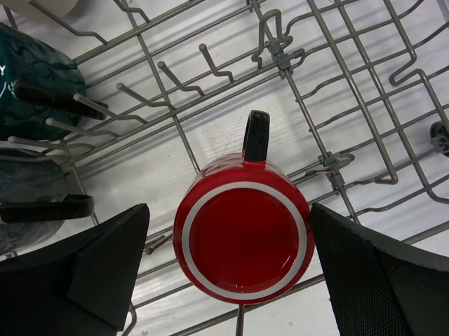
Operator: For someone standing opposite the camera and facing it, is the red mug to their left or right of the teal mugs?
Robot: left
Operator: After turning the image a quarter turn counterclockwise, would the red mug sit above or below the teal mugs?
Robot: above
